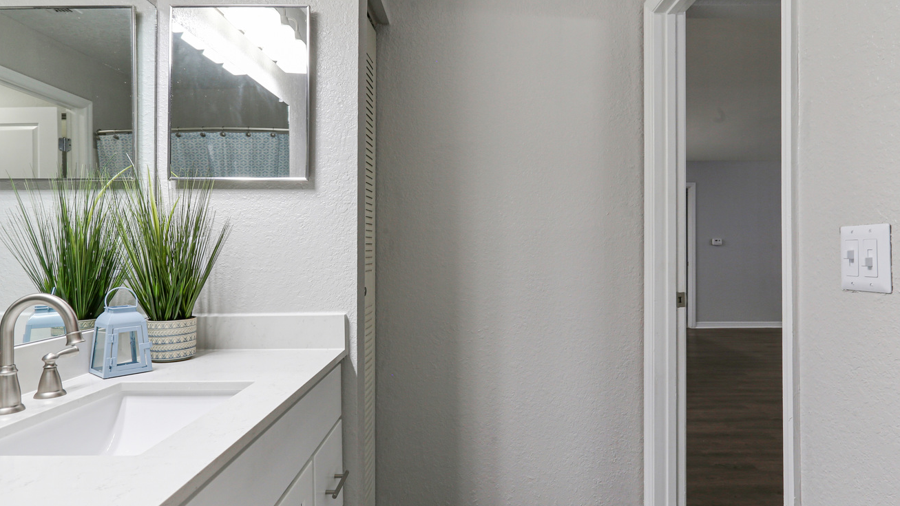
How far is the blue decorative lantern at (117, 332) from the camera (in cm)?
131.4
